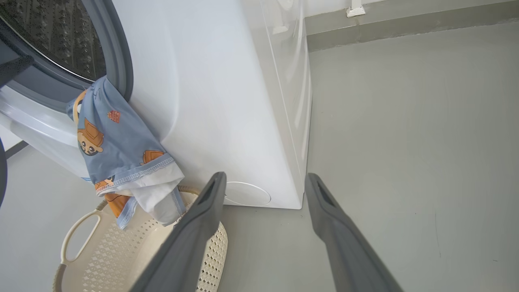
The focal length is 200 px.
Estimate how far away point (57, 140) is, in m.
0.362
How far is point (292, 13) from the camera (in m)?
0.318
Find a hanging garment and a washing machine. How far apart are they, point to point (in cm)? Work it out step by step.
Hanging garment: at (113, 146), depth: about 28.0 cm
Washing machine: at (211, 101), depth: about 21.7 cm
Gap across the image: about 16.5 cm
Depth gap = 28.0 - 21.7 = 6.3 cm
Distance = sqrt(gap across the image^2 + depth gap^2) = sqrt(16.5^2 + 6.3^2) = 17.7 cm
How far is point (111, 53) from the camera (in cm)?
21.2
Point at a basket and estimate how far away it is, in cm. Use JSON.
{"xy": [218, 243], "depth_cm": 35.0}
